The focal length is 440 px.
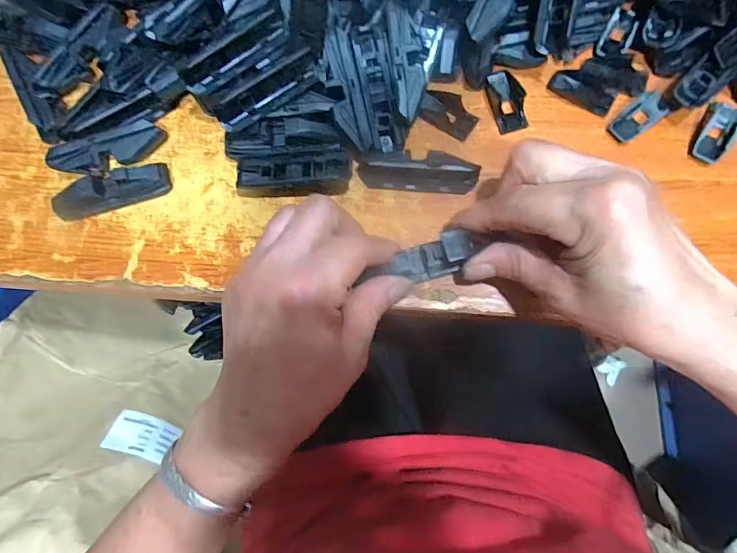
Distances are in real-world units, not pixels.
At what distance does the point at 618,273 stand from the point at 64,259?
31.6 centimetres

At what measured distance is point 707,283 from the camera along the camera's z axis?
0.19 metres

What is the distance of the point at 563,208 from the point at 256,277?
5.66 inches

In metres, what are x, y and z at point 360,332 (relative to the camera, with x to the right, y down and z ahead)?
(-0.004, 0.029, 0.230)

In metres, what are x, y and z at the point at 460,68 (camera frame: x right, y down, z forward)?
(0.062, -0.141, 0.297)

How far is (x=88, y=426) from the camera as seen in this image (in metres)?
0.60

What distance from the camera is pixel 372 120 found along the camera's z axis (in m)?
0.27

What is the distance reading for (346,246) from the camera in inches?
8.52

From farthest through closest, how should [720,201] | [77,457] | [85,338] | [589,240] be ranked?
[85,338] → [77,457] → [720,201] → [589,240]

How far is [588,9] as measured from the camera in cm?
28.1

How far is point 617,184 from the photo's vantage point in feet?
0.61

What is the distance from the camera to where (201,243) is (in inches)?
11.03

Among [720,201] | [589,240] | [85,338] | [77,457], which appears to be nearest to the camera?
[589,240]

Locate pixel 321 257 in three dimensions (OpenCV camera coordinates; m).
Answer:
(-0.022, -0.009, 0.211)

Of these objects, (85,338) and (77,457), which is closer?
(77,457)

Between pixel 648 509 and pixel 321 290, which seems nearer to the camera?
pixel 321 290

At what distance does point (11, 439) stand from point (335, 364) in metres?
0.55

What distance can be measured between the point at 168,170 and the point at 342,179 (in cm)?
11.9

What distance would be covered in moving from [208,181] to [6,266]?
0.14 m

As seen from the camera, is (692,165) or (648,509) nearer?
(692,165)

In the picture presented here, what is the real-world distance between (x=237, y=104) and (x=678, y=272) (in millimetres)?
249

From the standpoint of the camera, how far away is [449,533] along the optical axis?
289mm

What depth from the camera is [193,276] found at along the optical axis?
27.6 centimetres
